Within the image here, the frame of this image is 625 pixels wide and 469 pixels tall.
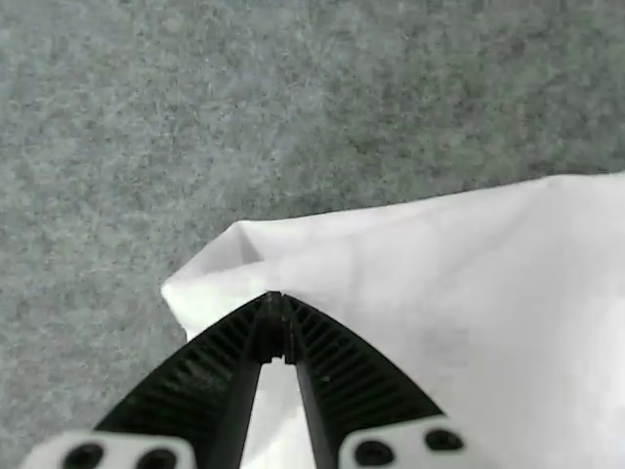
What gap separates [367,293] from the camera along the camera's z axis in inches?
6.01

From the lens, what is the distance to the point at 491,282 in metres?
0.16

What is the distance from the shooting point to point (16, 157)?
0.16 metres

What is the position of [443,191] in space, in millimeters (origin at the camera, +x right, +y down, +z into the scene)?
(52, -14, 164)

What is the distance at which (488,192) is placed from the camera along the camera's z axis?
0.16 metres

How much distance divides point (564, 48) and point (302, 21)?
0.303 ft

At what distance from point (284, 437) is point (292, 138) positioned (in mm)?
106

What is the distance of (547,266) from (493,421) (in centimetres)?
5.9

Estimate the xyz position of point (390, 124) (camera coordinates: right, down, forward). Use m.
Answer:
(0.032, -0.038, 0.158)

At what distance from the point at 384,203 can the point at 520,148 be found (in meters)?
0.05

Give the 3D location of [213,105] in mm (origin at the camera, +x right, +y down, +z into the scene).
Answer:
(-31, -44, 155)

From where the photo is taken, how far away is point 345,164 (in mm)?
161

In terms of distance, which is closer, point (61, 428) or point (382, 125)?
point (382, 125)

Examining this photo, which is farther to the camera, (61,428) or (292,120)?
(61,428)

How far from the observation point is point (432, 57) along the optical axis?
15.4 cm

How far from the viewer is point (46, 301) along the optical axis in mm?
168

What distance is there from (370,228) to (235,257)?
0.05m

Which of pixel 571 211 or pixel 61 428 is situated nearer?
pixel 571 211

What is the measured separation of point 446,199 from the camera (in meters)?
0.16

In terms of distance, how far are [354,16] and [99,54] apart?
0.287 ft

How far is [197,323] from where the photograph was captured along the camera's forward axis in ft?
0.49
